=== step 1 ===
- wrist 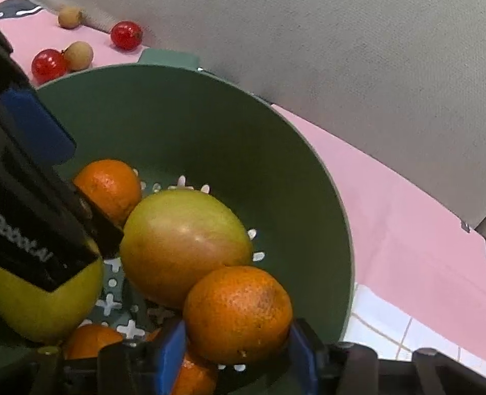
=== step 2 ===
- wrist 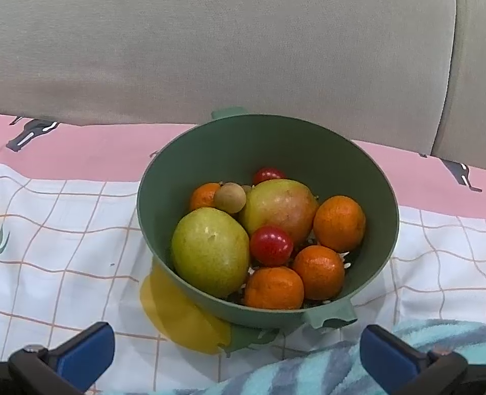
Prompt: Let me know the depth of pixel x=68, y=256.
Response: Roughly 315 millimeters.

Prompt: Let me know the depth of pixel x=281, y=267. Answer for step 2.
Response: The camera is 285 millimeters from pixel x=281, y=267.

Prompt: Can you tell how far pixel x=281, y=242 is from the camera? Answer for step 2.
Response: Pixel x=281, y=242 sits about 286 millimeters away.

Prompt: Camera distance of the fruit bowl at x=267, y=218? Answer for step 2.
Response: That's 306 millimeters.

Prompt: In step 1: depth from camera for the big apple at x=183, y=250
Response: Somewhere near 166 millimeters.

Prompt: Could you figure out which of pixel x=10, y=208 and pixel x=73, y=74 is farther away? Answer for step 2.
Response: Farther: pixel x=73, y=74

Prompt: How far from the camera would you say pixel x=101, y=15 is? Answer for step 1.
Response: 346 millimeters, roughly.

